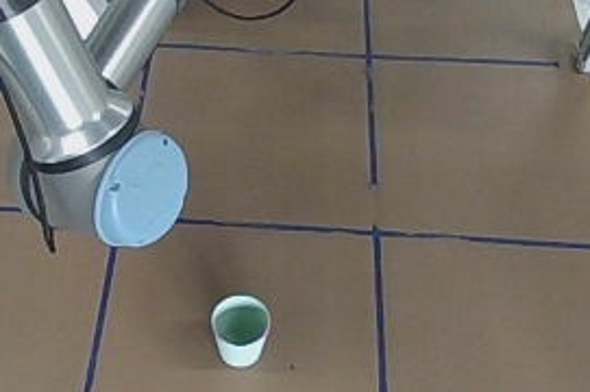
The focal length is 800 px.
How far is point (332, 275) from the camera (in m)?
1.190
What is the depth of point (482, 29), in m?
1.506
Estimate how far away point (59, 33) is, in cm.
71.5
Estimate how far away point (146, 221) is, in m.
0.799
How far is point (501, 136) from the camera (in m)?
1.352
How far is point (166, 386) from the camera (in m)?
1.087
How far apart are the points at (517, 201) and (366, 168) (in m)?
0.241
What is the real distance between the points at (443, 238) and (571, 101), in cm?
39.7
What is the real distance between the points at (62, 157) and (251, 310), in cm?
41.7
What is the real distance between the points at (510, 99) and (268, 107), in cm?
42.3
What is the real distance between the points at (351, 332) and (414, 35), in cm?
65.1
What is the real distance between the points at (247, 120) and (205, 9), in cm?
29.9
